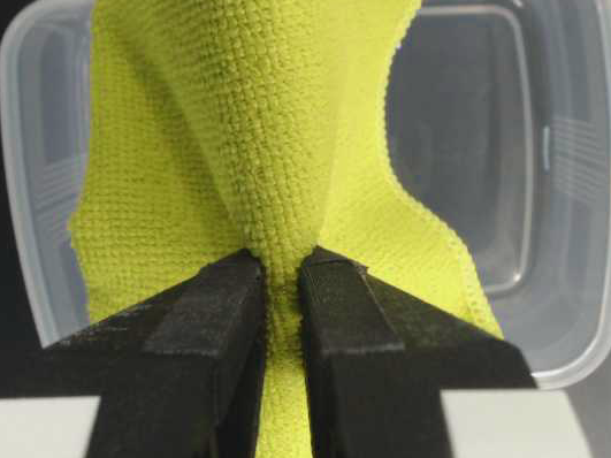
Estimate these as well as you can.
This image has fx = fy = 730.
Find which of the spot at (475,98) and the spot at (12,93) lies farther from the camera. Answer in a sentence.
Between the spot at (475,98) and the spot at (12,93), the object deeper in the scene is the spot at (475,98).
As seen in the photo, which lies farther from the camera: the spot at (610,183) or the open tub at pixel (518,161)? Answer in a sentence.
Measured from the camera, the farther of the spot at (610,183) and the open tub at pixel (518,161) is the open tub at pixel (518,161).
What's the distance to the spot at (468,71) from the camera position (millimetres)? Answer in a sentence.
The spot at (468,71) lies at roughly 295 mm from the camera.
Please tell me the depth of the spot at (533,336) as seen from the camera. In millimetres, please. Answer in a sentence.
The camera sees the spot at (533,336) at a depth of 298 mm.
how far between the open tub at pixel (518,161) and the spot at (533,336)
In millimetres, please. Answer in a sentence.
Measured in 3D, the distance from the open tub at pixel (518,161) to the spot at (533,336) is 71 mm.
